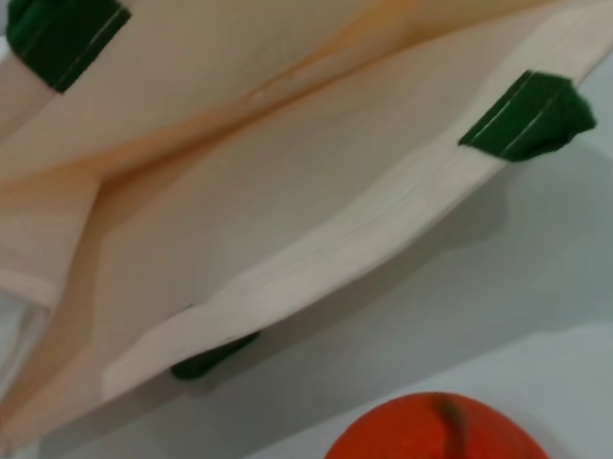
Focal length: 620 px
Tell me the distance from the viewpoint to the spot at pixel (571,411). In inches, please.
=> 10.4 inches
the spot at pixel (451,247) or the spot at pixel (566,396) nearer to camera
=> The spot at pixel (566,396)
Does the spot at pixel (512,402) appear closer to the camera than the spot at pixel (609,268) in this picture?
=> Yes
